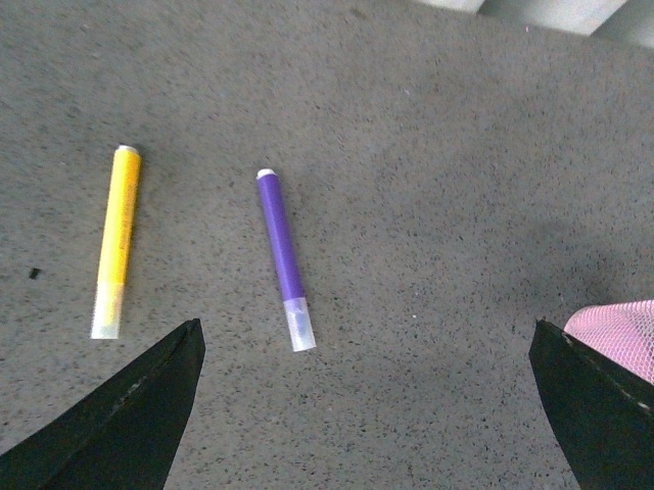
1. To centre the yellow-green pen at (112, 273) in view, should the wrist camera pan right or left?
left
2. Were the photo reflected across its vertical midline, where would the yellow-green pen at (112, 273) end up, left or right?
right
